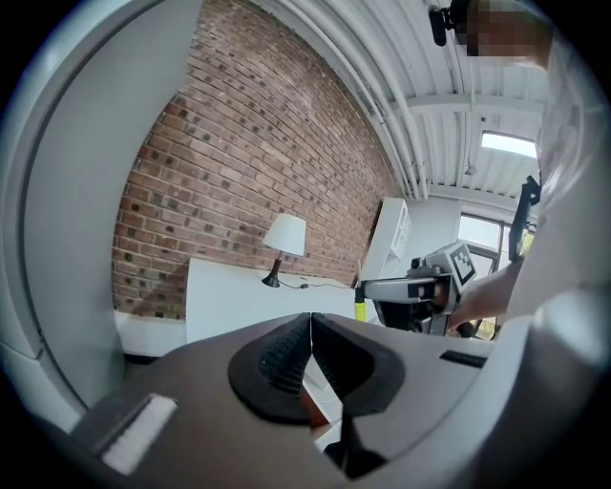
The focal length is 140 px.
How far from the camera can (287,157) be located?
832mm

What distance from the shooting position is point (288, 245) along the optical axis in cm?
64.4

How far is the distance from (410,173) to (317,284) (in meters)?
2.174

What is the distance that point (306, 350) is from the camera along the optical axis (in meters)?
0.097

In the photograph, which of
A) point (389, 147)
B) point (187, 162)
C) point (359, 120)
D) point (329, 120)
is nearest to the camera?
point (187, 162)

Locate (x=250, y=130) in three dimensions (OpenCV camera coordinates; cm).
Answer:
(-30.7, -61.0, 64.2)

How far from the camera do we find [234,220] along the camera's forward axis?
0.727m

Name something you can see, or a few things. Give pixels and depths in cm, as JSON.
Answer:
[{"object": "yellow handle", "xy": [360, 308], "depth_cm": 18.7}]

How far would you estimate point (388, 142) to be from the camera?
150.7 centimetres

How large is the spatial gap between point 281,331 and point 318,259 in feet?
3.887

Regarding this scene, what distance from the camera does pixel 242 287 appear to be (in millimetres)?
585

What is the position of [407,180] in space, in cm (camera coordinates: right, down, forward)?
(171.5, -105.2, 208.2)

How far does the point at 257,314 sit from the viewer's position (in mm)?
438

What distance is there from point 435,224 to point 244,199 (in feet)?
10.195

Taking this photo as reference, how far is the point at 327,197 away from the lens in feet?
3.757

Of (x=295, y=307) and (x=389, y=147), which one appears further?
(x=389, y=147)

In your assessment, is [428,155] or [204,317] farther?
[428,155]

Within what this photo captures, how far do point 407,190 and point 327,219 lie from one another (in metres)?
2.227
